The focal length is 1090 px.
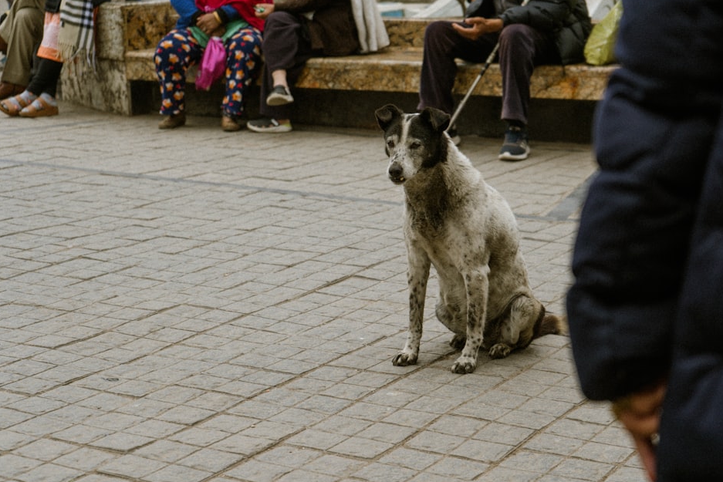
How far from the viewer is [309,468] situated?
353cm

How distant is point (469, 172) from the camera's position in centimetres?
453

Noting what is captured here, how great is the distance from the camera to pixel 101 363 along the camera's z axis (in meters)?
4.58

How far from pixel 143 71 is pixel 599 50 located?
4.89 m

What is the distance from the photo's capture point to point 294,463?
3.57 m

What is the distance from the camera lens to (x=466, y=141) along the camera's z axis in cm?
1001

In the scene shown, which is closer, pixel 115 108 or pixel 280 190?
pixel 280 190

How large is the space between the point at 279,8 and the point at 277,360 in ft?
20.9

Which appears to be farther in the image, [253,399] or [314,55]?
[314,55]

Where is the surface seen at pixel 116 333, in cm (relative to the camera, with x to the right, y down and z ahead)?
(-112, 42, 498)

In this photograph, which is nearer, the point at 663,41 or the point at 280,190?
the point at 663,41

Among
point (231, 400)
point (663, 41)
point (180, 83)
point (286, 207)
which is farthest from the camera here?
point (180, 83)

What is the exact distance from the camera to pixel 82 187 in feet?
27.1

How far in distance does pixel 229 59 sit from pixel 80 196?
3022 millimetres

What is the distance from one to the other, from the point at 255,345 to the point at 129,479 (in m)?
1.40

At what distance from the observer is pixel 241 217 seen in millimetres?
7257

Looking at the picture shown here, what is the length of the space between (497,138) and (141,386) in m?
6.37

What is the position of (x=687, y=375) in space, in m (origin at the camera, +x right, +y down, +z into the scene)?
(0.40, 0.17, 1.35)

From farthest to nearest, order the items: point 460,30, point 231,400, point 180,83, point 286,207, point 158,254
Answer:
1. point 180,83
2. point 460,30
3. point 286,207
4. point 158,254
5. point 231,400

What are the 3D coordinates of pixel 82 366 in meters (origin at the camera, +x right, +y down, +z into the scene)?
(-1.16, 0.52, 4.54)

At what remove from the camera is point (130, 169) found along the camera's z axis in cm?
894

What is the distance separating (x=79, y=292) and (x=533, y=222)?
294cm

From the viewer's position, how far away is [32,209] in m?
7.53
